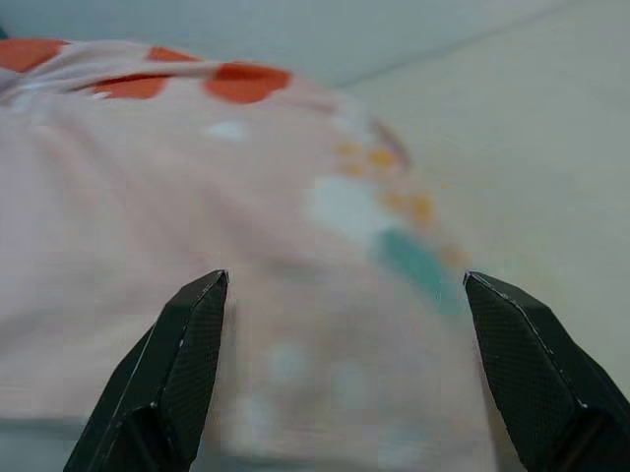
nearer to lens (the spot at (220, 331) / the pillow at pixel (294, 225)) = the spot at (220, 331)
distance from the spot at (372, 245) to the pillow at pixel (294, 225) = 1 inch
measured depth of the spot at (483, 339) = 4 inches
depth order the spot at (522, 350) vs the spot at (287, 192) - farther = the spot at (287, 192)
